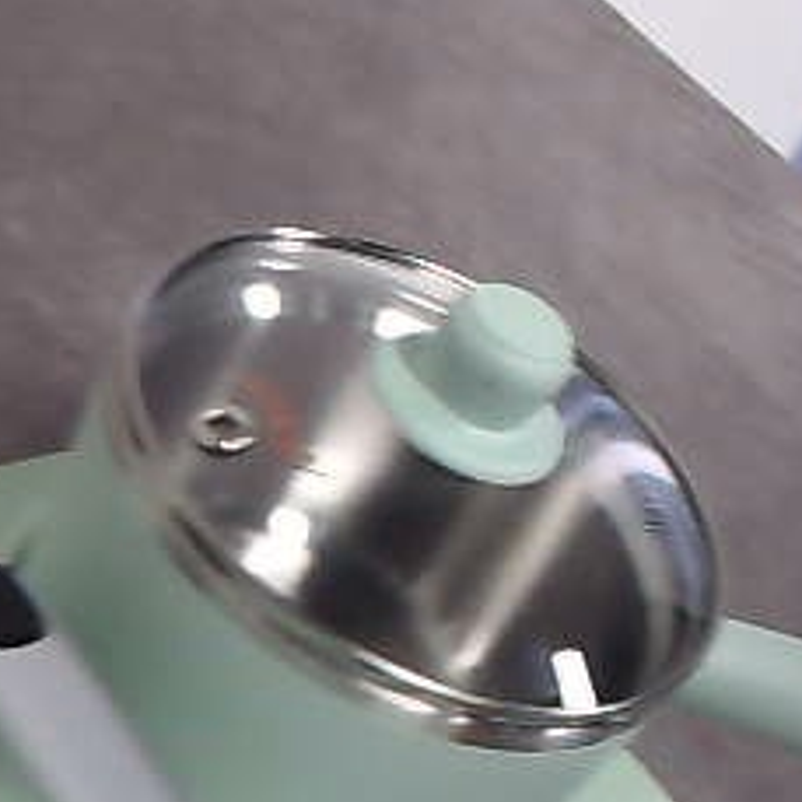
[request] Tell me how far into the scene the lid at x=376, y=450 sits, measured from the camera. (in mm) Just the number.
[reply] 350
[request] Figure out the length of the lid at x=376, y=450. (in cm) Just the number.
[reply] 15.0
